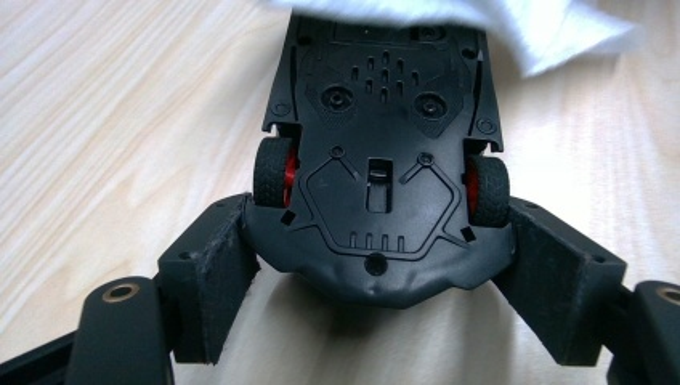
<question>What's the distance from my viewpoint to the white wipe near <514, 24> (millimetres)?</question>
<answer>95 mm from the camera.</answer>
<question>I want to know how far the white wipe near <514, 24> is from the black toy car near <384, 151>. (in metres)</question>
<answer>They're about 0.053 m apart.</answer>
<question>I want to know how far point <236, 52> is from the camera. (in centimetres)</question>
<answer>16.9 cm or so.</answer>
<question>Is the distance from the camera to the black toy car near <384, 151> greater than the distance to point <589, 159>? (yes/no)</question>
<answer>no</answer>
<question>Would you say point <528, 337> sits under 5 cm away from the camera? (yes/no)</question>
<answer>no</answer>
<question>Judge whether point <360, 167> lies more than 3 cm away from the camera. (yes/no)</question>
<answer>yes</answer>
